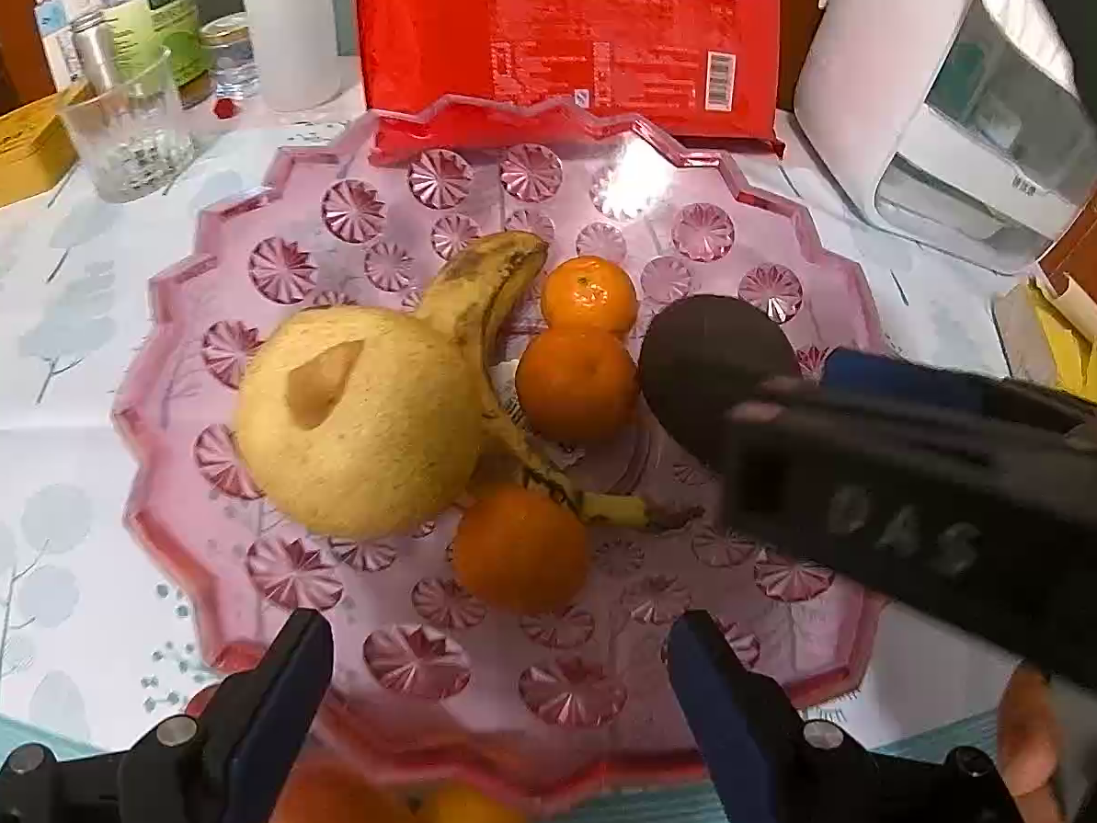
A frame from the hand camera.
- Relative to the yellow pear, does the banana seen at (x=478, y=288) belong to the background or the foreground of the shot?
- the background
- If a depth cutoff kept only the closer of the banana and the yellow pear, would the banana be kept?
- no
